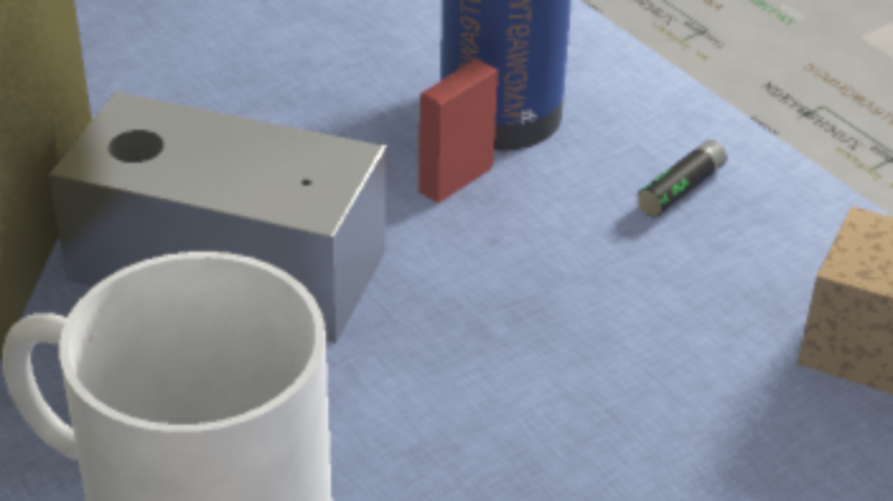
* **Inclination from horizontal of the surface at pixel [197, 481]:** 90 degrees
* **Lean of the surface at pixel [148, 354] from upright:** 0 degrees
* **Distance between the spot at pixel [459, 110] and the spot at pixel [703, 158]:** 0.12 meters
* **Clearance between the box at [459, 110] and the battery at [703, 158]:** 0.07 meters
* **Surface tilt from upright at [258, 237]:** 0 degrees
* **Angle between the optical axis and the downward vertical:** 50 degrees
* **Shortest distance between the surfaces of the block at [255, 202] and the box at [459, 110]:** 0.04 meters
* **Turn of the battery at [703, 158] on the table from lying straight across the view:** 49 degrees
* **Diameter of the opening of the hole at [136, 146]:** 0.02 meters
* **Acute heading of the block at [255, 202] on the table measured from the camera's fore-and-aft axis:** 73 degrees
